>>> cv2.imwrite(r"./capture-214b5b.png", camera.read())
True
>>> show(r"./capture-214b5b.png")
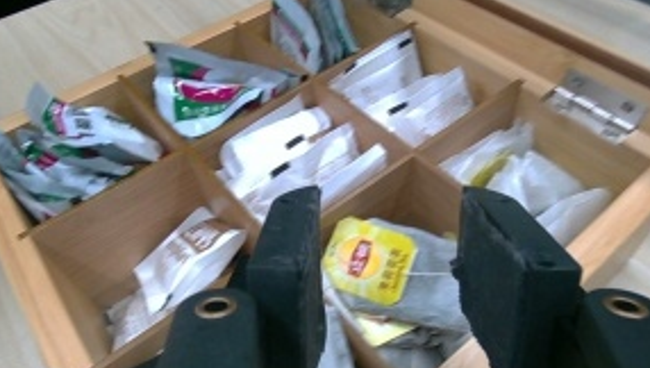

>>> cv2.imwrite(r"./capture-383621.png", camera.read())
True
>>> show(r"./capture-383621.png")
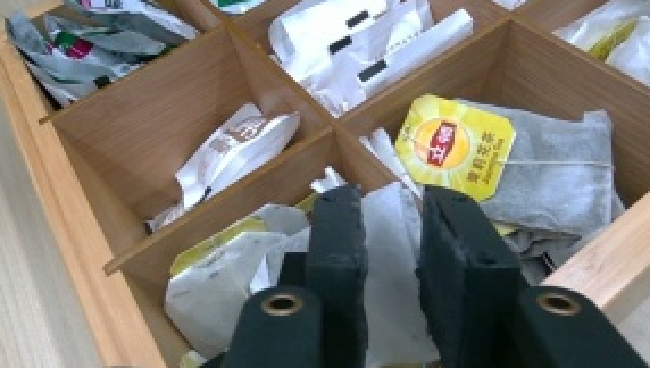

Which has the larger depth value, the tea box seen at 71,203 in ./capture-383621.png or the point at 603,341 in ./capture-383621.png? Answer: The tea box seen at 71,203 in ./capture-383621.png
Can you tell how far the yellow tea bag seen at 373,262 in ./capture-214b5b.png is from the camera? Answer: 18.5cm
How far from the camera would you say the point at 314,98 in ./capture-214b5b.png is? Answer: 24.4cm
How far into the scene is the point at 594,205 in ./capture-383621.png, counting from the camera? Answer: 13.3cm
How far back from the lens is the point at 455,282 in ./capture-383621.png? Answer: 7.4cm
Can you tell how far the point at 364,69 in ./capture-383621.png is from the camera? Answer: 16.3cm
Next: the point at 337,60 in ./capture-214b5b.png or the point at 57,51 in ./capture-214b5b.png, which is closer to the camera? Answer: The point at 337,60 in ./capture-214b5b.png
